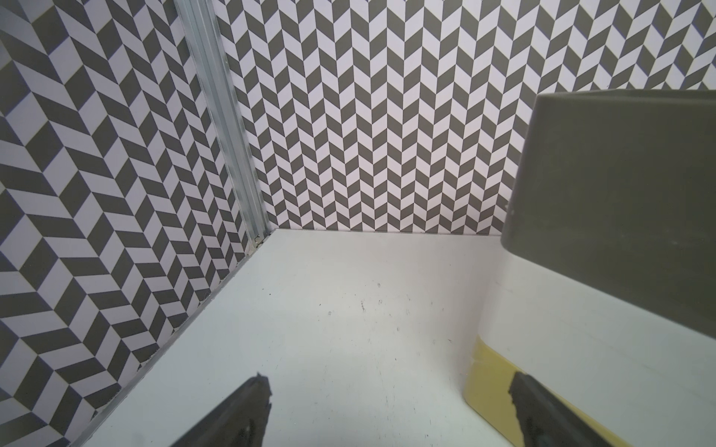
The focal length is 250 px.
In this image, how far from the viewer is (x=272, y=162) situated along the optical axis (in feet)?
1.484

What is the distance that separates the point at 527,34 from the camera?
13.34 inches

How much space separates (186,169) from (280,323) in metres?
0.247

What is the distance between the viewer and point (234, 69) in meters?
0.386

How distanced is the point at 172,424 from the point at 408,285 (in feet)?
0.866

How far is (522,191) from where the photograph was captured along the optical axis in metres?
0.124

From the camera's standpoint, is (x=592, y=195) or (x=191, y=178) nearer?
(x=592, y=195)

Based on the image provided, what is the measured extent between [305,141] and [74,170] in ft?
0.893

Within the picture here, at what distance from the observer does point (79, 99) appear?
23.3 cm

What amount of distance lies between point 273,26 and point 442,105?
26.6cm

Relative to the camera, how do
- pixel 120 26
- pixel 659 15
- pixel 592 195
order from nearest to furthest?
pixel 592 195, pixel 120 26, pixel 659 15

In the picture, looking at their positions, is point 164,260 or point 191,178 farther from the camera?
point 191,178

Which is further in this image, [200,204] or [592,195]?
[200,204]

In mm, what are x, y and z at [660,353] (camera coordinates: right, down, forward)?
(123, 48, 106)

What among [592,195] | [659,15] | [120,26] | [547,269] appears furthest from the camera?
[659,15]

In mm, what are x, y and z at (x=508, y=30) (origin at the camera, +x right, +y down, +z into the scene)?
(184, -256, 338)

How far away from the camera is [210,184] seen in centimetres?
39.4

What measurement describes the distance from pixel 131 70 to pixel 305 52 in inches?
8.17

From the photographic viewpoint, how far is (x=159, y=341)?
31.8 cm

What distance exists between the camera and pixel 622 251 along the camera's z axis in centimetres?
10.4

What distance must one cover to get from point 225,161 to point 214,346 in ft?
0.951

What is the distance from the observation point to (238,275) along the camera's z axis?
0.364 m

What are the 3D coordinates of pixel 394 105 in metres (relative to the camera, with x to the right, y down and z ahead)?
(0.037, -0.187, 0.393)
